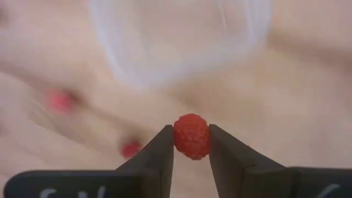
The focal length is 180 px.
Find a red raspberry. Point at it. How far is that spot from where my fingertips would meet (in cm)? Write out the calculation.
Where the fingertips would meet: at (192, 131), depth ≈ 10.9 cm
Red raspberry: at (191, 136), depth ≈ 9.8 cm
Forward = object depth - fingertip depth = 9.8 - 10.9 = -1.1 cm
Right of the fingertips ≈ -0.1 cm
Down from the fingertips ≈ 0.1 cm
Distance = sqrt(forward^2 + right^2 + down^2) = sqrt((-1.1)^2 + (-0.1)^2 + 0.1^2) = 1.1 cm
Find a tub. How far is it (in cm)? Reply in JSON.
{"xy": [181, 38], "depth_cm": 19.1}
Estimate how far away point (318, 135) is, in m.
0.175
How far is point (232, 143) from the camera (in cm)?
7.9
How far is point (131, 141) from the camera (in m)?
0.214
